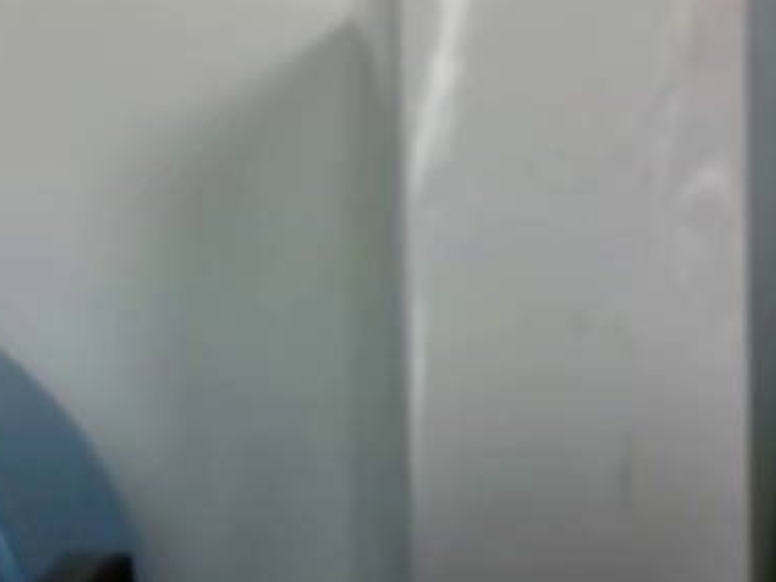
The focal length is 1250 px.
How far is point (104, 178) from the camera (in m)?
0.172
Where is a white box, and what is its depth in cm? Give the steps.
Pixel: (574, 349)
Opposite edges: (409, 326), (746, 326)
Apparent size = 746 − 409 = 337 px
Physical size ≈ 2.5 cm
Distance from the camera = focal length × physical size / apparent size = 1250 × 2.5 / 337 = 9.3 cm
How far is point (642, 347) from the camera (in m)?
0.095
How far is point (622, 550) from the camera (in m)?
0.095
